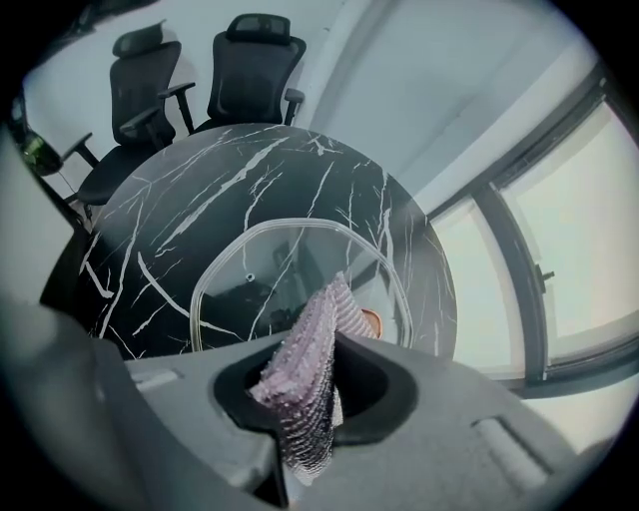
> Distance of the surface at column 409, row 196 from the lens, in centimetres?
43.0 cm
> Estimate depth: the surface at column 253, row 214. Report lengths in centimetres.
21.0 cm
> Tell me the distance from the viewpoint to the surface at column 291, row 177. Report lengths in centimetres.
26.9 cm
